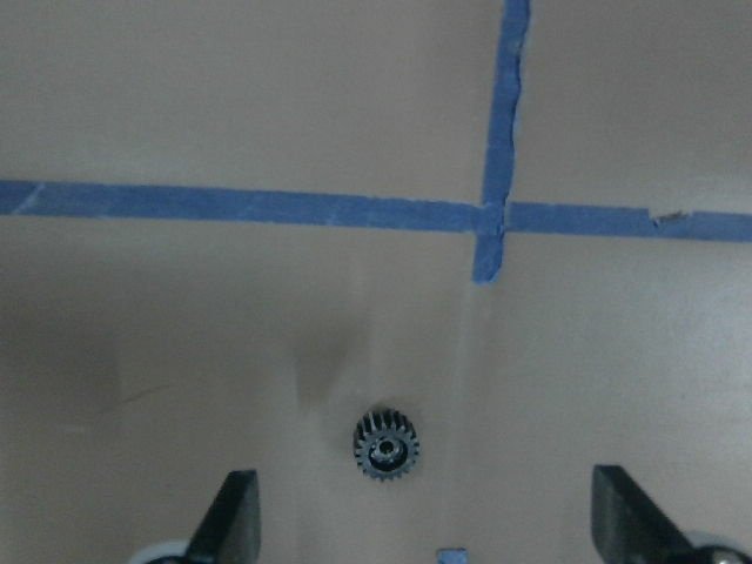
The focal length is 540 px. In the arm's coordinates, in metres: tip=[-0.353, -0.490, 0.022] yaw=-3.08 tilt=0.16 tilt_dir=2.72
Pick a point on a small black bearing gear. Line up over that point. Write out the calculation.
Small black bearing gear: at (384, 440)
Spot straight below the gripper: (406, 442)
Offset right in the picture ≈ -0.007 m
Offset up in the picture ≈ 0.001 m
Picture right, in the arm's axes = (cos(yaw), sin(yaw)) = (cos(-3.08), sin(-3.08)) = (-0.998, -0.062)
Picture up, in the arm's axes = (-sin(yaw), cos(yaw)) = (0.062, -0.998)
Move = offset right × picture right + offset up × picture up = -0.007 × (-0.998, -0.062) + 0.001 × (0.062, -0.998) = (0.007, -0.001) m
Goal = tip + move = (-0.353, -0.490) + (0.007, -0.001) = (-0.346, -0.491) m
Length of the move = √(0.007² + (-0.001)²) = 0.007 m
Lined up already (within 0.02 m)? 0.007 < 0.02, so yes
